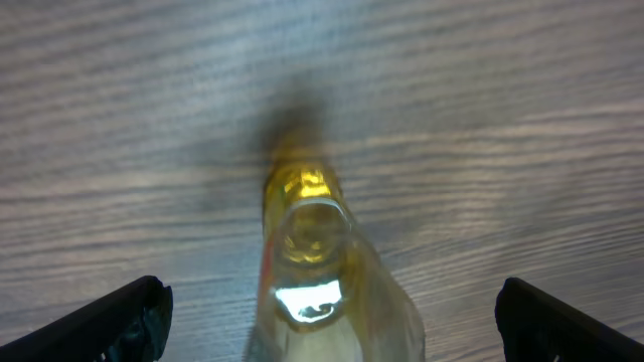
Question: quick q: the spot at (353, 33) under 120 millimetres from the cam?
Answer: no

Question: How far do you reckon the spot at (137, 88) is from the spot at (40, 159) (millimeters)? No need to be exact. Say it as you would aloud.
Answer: sixty-four millimetres

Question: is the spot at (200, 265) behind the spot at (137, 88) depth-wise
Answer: yes

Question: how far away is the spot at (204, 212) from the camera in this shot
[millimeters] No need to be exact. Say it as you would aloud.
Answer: one hundred eighty-seven millimetres

